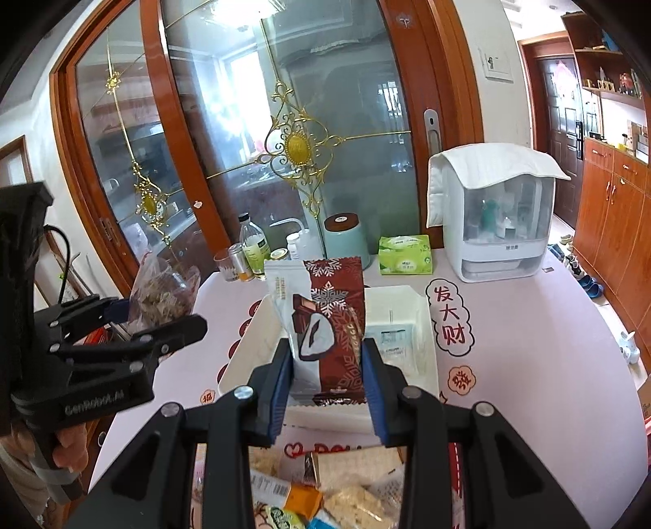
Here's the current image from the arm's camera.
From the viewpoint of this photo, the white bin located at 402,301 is 43.5 centimeters away.
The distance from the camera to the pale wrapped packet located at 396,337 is 39.8 centimeters.
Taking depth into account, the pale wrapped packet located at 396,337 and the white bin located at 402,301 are 7.2 centimeters apart.
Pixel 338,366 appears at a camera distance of 10.4 centimeters.
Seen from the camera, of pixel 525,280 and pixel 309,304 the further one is pixel 525,280.
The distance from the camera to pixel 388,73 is 42.3 centimeters.
